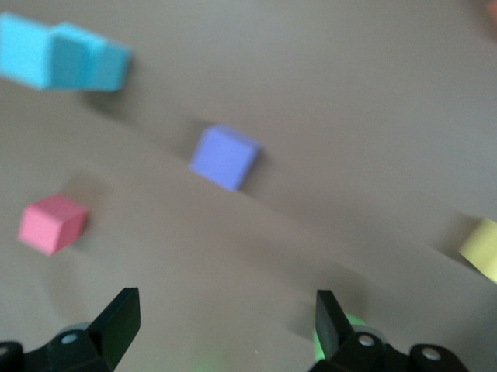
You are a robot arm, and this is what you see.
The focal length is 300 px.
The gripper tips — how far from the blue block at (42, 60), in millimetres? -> 323
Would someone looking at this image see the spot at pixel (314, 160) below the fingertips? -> no
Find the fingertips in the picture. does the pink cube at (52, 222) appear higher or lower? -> higher
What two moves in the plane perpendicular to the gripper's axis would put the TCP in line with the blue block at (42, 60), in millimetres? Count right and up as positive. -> (-208, 176)
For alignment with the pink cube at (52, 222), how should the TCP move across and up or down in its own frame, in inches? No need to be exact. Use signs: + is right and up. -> (-11, -1)
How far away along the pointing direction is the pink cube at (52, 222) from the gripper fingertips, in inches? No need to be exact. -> 11
